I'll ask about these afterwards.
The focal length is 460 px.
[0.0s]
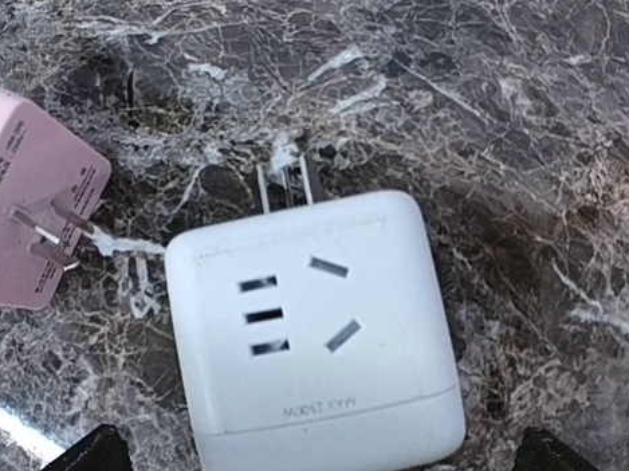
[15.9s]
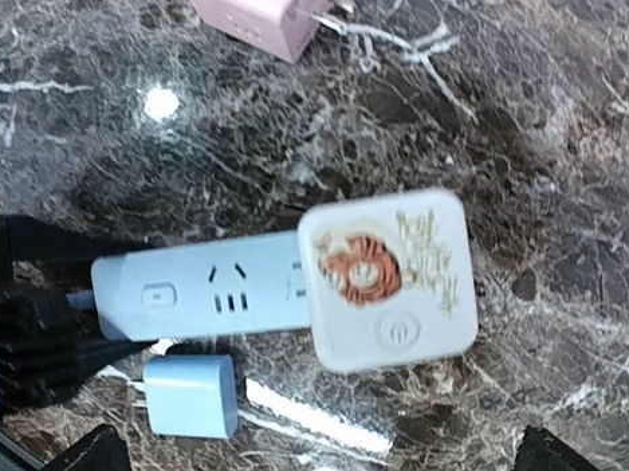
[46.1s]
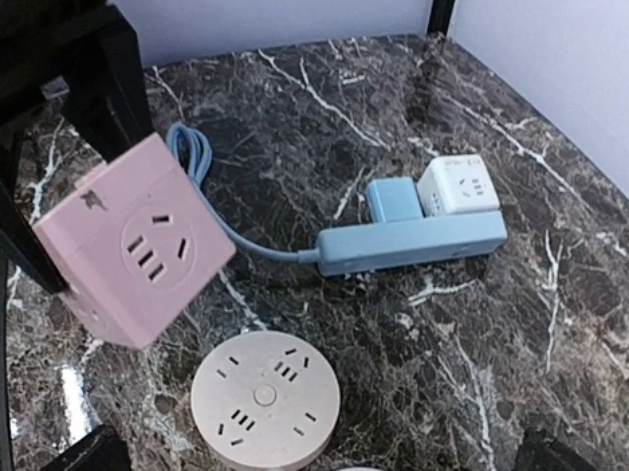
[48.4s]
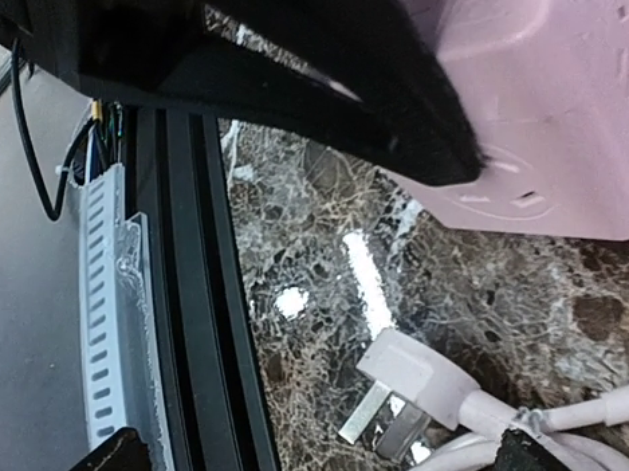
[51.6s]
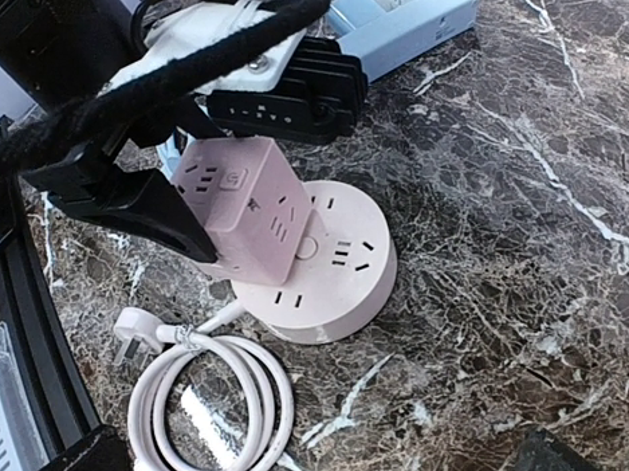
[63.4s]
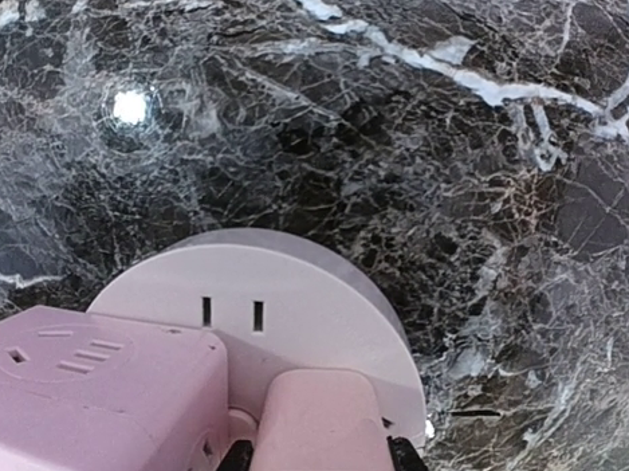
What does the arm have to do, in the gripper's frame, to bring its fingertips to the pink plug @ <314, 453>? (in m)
left by 0.001 / up by 0.020 / back by 0.013
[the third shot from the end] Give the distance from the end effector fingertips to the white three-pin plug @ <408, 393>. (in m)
0.033
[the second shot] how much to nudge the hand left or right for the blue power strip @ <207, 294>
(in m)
left by 0.054
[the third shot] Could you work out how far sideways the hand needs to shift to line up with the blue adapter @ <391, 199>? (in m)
right by 0.058
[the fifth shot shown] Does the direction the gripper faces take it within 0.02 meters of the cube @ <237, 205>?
no
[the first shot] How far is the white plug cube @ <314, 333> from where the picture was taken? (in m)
0.086
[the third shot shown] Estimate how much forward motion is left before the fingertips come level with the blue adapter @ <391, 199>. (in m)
0.301
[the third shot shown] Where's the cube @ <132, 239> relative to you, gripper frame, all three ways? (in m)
left by 0.066 / up by 0.018 / forward by 0.072
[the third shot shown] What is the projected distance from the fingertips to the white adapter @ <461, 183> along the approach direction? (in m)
0.317
